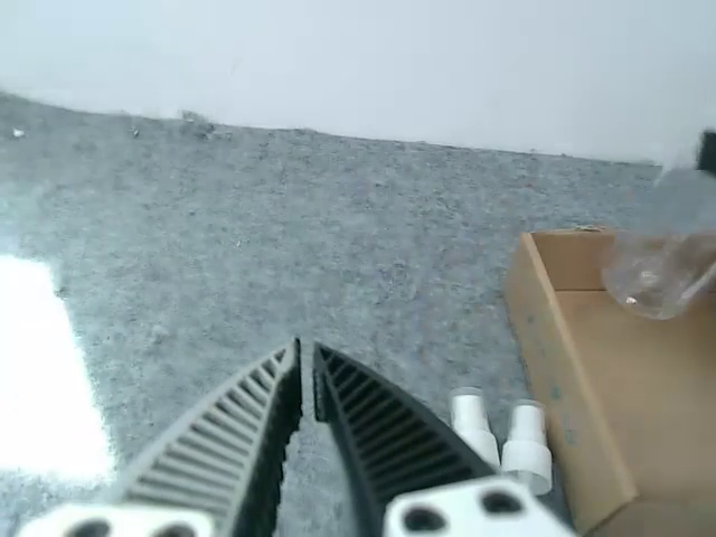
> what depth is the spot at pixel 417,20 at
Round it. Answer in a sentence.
In this image, the depth of the spot at pixel 417,20 is roughly 0.48 meters.
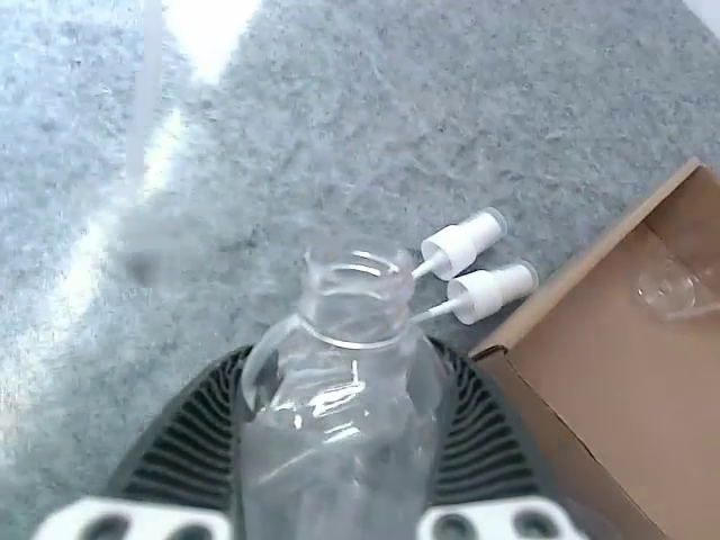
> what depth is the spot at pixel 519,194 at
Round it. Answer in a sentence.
In this image, the depth of the spot at pixel 519,194 is roughly 0.29 meters.
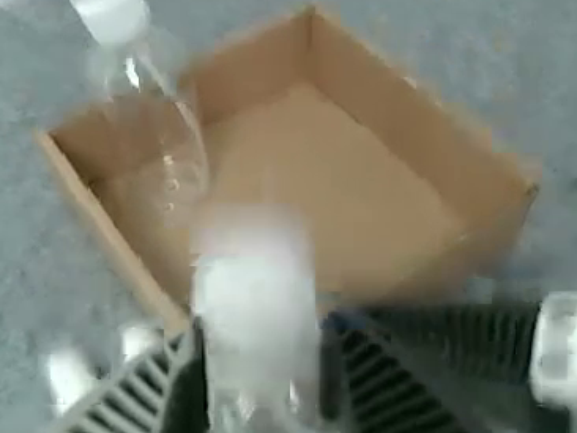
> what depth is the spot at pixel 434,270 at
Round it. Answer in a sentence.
In this image, the depth of the spot at pixel 434,270 is roughly 0.31 meters.
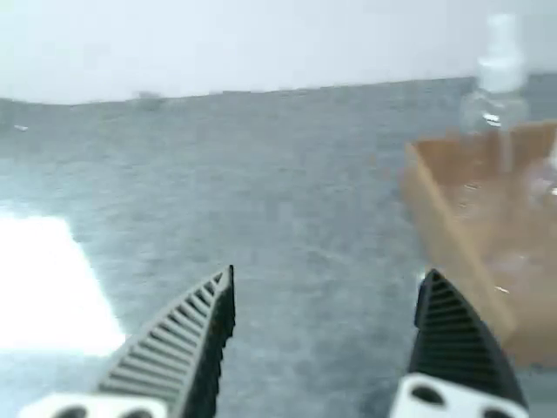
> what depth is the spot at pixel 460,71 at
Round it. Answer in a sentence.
In this image, the depth of the spot at pixel 460,71 is roughly 0.51 meters.
